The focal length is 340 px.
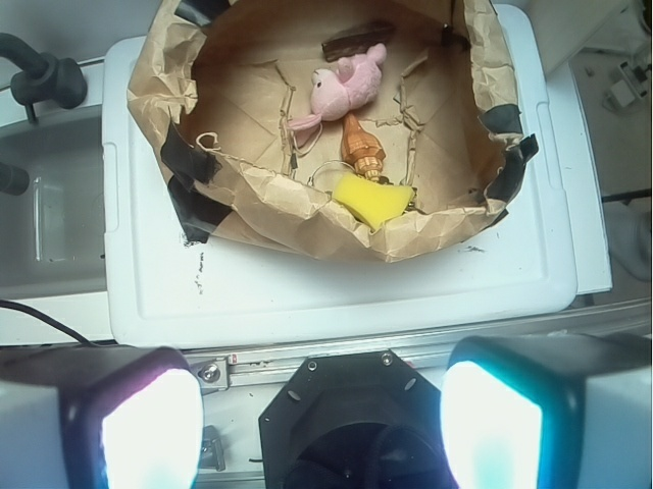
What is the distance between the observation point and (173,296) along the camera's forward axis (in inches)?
12.44

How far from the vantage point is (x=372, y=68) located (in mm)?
267

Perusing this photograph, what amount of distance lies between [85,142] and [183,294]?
0.662ft

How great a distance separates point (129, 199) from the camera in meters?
0.32

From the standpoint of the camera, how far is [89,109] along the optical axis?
33.9 centimetres

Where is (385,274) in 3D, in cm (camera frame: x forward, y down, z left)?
(31.1, 2.3, -6.9)

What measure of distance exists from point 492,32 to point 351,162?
0.13m

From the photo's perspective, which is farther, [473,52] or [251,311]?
[251,311]

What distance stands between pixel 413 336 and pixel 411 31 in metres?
0.27

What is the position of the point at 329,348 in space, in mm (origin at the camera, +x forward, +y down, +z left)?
(314, 93, -18)

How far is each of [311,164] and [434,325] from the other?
0.18 m

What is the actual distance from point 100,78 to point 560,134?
47.7 centimetres

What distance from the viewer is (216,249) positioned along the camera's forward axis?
31.8 cm

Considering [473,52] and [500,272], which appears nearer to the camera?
[473,52]

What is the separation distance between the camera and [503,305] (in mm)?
307

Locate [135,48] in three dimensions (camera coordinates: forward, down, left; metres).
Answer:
(0.326, -0.206, 0.179)

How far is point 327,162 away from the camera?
11.47 inches

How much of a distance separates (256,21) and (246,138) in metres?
0.10

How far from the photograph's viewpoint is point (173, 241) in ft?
1.05

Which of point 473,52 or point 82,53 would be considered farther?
point 82,53

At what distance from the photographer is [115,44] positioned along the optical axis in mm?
329
